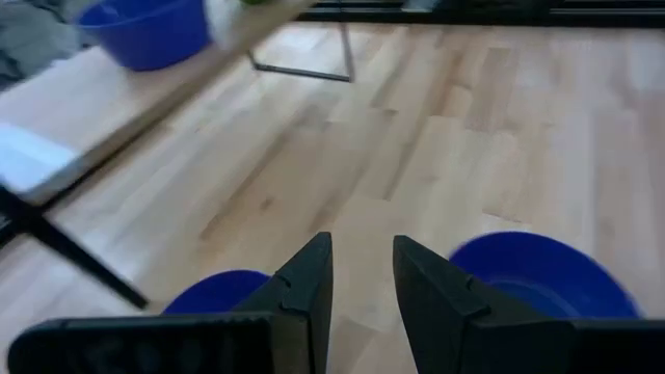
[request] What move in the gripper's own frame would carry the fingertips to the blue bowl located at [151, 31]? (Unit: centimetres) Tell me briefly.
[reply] Looks like 16.3cm to the left, 8.5cm up and 20.5cm forward.
